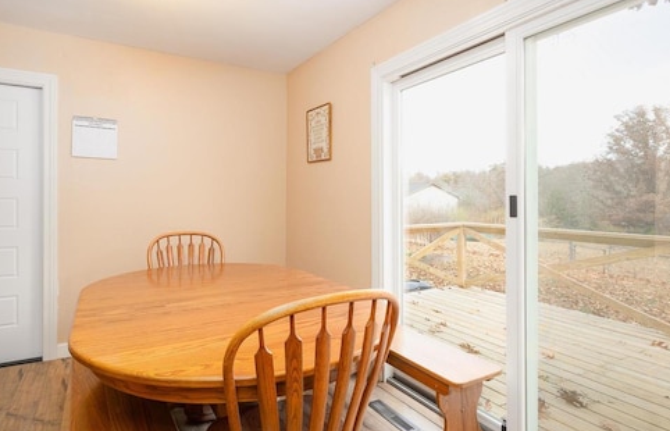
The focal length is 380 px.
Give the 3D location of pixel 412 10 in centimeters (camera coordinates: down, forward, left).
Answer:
(-118, 219, -43)

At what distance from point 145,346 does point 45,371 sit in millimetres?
1970

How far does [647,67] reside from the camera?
141 centimetres

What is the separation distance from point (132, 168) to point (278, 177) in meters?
1.27

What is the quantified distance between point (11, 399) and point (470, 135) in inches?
117

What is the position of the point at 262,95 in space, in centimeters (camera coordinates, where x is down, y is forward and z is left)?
(-112, 342, 69)

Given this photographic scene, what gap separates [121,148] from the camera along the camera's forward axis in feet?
9.11

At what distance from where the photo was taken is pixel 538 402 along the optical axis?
1720mm

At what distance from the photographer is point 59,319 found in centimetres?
258

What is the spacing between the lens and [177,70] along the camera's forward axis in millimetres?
2993

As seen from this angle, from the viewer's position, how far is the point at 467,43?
1915mm

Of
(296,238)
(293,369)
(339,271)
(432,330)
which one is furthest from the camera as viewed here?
(296,238)

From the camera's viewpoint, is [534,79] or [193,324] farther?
[534,79]

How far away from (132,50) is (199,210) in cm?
136

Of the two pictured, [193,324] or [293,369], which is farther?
[193,324]

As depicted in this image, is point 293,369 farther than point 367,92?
No

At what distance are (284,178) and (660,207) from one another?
2722 millimetres

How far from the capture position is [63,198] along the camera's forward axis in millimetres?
2570

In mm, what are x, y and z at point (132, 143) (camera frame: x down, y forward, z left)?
(-566, 2823, 1603)

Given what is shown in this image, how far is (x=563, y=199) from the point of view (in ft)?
5.40

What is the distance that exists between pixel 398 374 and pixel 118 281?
1.78 m

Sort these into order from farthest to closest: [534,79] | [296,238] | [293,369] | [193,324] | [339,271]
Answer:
[296,238] > [339,271] > [534,79] > [193,324] > [293,369]

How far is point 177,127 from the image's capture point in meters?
3.02
